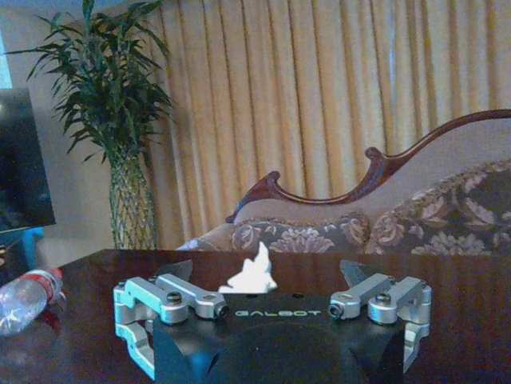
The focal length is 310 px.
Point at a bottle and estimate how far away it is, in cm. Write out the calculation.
Position in the image: (25, 297)
Edges: (15, 278), (38, 316)
Apparent size = √((38 - 15)² + (316 - 278)²) = 44 px
Actual size ≈ 6.4 cm
Distance = focal length × actual size / apparent size = 310 × 6.4 / 44 = 45.1 cm
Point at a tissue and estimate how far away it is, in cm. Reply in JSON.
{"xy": [253, 274], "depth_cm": 46.1}
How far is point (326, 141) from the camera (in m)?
2.231
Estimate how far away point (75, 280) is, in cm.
61.6
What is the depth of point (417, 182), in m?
1.523
